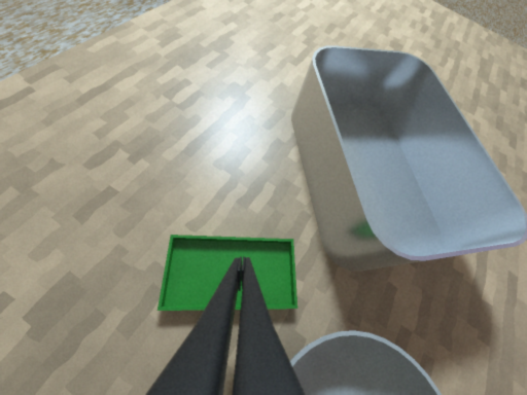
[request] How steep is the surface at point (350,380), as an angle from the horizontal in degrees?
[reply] 4 degrees
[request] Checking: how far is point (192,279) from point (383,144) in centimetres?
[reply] 30.0 cm
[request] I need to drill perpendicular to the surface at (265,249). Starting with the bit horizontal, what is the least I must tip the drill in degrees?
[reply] 90 degrees
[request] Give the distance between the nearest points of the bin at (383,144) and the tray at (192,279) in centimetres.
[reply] 3.5 cm
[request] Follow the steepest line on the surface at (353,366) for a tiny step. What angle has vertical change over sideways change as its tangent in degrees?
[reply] 32 degrees
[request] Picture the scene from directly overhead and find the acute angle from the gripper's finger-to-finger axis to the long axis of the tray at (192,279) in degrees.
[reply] 2 degrees
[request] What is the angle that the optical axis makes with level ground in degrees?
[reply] 64 degrees
